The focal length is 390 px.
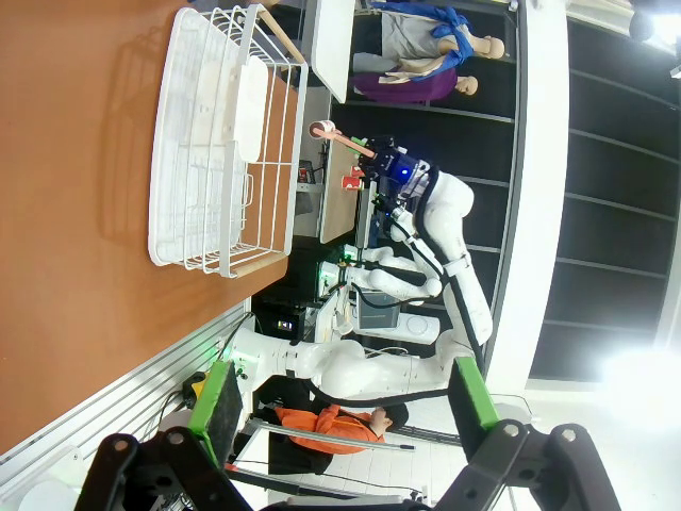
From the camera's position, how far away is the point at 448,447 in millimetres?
2650

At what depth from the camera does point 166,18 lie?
460 mm

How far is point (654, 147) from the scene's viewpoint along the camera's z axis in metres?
2.718

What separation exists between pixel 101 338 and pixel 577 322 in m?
3.763

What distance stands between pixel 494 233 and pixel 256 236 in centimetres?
272.1

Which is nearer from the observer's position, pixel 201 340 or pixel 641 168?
pixel 201 340

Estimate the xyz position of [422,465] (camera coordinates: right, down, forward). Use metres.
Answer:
(0.601, 1.486, 2.494)

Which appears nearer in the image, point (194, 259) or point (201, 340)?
point (194, 259)

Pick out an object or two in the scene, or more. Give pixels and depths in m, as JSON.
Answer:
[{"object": "table", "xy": [64, 160], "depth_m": 0.345}]

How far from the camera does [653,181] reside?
9.115 feet

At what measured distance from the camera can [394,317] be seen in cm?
278.0

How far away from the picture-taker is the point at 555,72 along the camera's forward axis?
2705 millimetres

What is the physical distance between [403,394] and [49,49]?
39.07 inches

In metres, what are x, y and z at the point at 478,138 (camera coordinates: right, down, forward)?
(1.192, -1.056, 3.078)

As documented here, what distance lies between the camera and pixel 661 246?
9.413ft

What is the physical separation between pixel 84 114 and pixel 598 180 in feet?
12.119

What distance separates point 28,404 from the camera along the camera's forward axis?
30.6 centimetres
